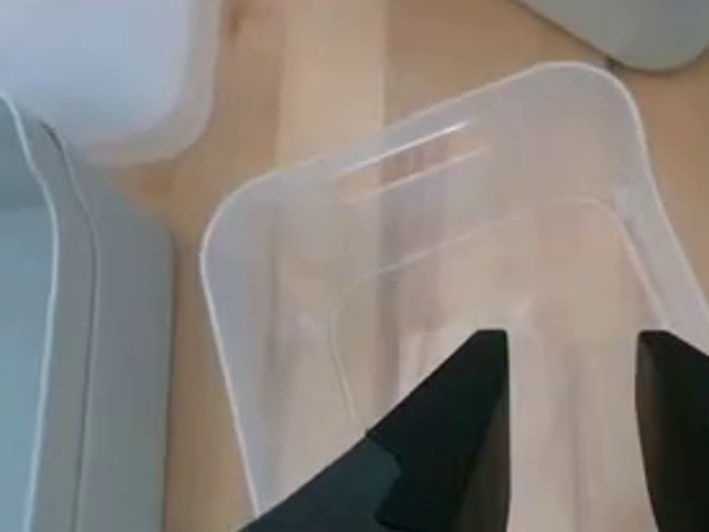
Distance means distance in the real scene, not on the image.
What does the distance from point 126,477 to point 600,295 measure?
0.175m

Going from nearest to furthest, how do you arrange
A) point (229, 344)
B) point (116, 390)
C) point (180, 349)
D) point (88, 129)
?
point (229, 344) → point (116, 390) → point (180, 349) → point (88, 129)

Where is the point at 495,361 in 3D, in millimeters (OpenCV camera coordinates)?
(16, 11, 95)

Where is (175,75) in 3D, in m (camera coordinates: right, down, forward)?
(-0.077, -0.085, 0.383)

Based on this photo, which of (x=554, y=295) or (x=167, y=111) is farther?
(x=167, y=111)

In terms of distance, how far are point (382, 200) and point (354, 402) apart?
0.081 metres

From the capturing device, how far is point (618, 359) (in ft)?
0.951

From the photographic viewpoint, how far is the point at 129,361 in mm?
303

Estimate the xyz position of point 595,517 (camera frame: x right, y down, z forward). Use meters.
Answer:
(0.083, 0.087, 0.279)

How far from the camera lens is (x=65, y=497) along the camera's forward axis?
26.2 centimetres

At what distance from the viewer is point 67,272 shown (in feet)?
0.900

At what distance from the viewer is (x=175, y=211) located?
37.0 centimetres

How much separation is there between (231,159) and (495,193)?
0.385 ft

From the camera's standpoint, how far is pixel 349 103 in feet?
1.173

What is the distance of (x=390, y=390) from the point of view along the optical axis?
31.7 cm

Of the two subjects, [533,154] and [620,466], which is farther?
[533,154]

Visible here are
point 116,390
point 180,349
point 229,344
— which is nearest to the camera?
point 229,344

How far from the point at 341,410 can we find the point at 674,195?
0.150 metres

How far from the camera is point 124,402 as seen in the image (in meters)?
0.297

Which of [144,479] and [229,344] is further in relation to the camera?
[144,479]

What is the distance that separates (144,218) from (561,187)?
0.159m

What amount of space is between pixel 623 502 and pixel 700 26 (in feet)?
0.574

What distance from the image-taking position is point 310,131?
360mm
